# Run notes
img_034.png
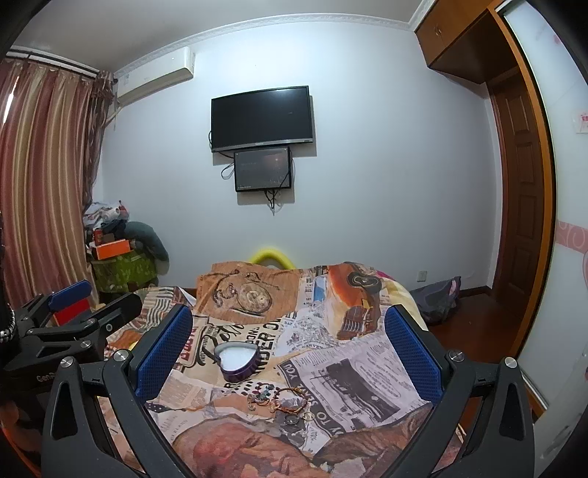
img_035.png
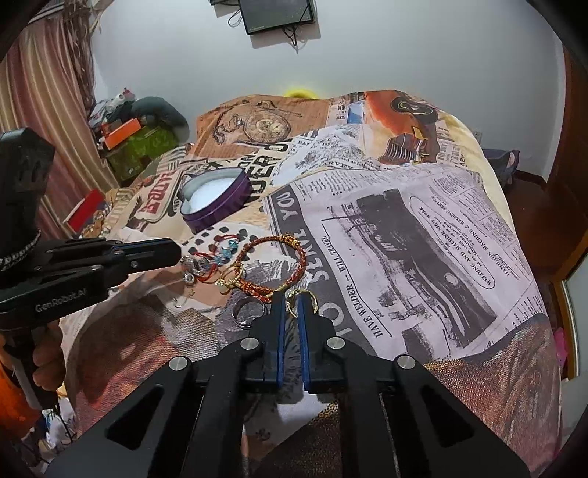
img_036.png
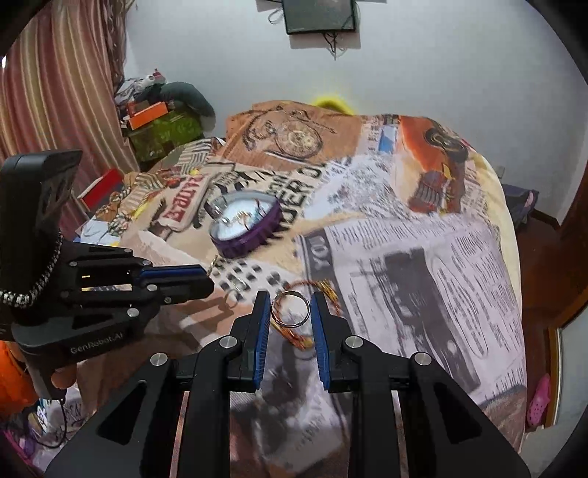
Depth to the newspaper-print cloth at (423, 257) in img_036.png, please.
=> 22 cm
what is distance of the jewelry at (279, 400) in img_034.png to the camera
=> 30 cm
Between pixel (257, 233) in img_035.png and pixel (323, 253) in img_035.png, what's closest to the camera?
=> Pixel (323, 253) in img_035.png
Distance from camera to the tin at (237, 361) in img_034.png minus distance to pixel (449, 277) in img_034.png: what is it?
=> -117 cm
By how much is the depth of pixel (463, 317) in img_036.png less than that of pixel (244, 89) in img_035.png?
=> 106 cm
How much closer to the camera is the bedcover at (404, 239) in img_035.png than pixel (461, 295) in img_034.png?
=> 143 cm
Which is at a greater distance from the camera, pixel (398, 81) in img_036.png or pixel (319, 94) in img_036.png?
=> Pixel (319, 94) in img_036.png
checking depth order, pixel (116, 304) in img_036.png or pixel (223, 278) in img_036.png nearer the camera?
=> Pixel (116, 304) in img_036.png
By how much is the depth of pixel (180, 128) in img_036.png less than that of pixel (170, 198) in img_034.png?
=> 27 cm
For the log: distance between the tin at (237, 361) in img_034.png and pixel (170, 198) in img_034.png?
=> 164 cm
